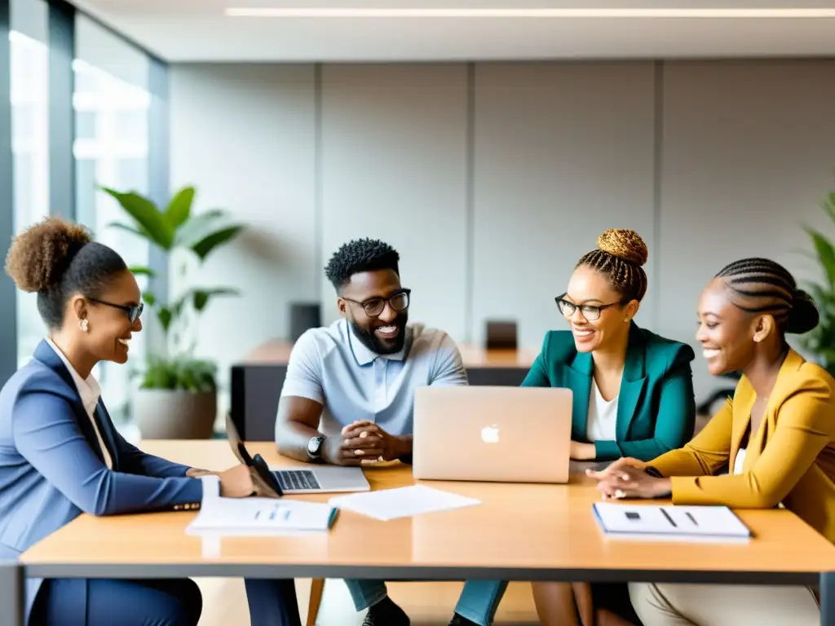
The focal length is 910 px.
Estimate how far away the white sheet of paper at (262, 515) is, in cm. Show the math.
Opposite edges: (197, 515), (337, 515)
Physical size: about 29.2 cm
Size in pixels = 337 - 197 = 140 px
Distance from the camera = focal length * physical size / size in pixels = 910 * 29.2 / 140 = 189.8 cm
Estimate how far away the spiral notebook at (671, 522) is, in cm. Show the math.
Opposite edges: (595, 520), (745, 525)
Physical size: about 31.0 cm
Size in pixels = sqrt((745 - 595)^2 + (525 - 520)^2) = 150 px
Distance from the camera = focal length * physical size / size in pixels = 910 * 31.0 / 150 = 188.1 cm
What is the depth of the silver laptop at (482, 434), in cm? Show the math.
Opposite edges: (412, 432), (571, 435)
Physical size: about 39.0 cm
Size in pixels = sqrt((571 - 412)^2 + (435 - 432)^2) = 159 px
Distance from the camera = focal length * physical size / size in pixels = 910 * 39.0 / 159 = 223.2 cm
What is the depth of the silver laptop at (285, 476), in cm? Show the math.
Opposite edges: (225, 428), (369, 489)
Physical size: about 38.7 cm
Size in pixels = sqrt((369 - 225)^2 + (489 - 428)^2) = 156 px
Distance from the camera = focal length * physical size / size in pixels = 910 * 38.7 / 156 = 225.8 cm
